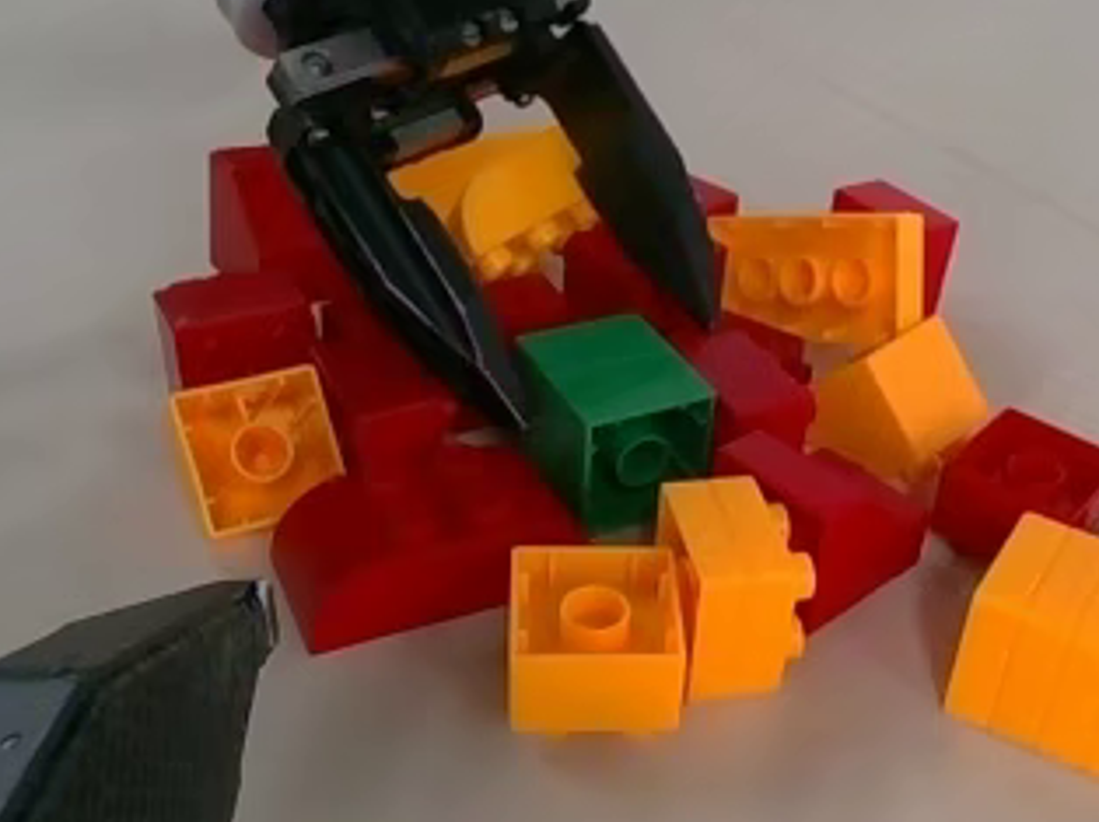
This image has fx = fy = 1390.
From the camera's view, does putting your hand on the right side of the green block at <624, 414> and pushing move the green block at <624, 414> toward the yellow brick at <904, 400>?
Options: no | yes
no
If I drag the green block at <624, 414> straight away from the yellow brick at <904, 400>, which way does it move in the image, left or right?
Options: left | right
left
